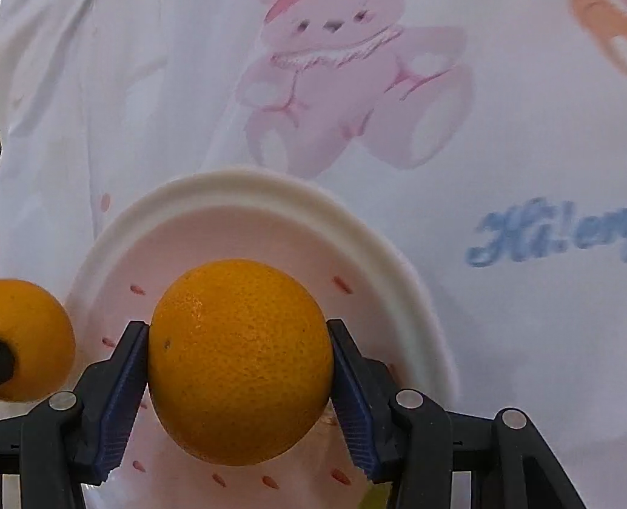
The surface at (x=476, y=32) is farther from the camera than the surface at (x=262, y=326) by 2.9 cm.
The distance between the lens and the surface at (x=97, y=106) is 21.1 cm.
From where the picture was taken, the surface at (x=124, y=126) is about 19.7 cm away.
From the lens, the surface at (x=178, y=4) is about 19.6 cm away.
